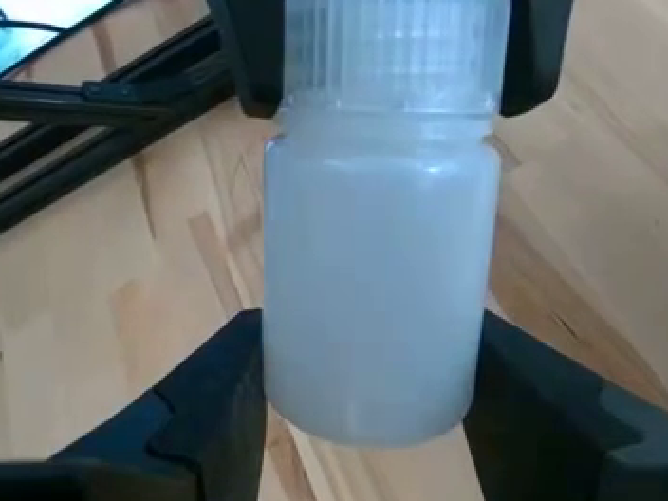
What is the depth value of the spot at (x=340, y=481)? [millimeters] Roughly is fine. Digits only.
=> 318
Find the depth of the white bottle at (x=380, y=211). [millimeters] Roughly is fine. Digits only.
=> 80
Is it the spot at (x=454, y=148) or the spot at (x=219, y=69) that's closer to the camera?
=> spot at (x=454, y=148)
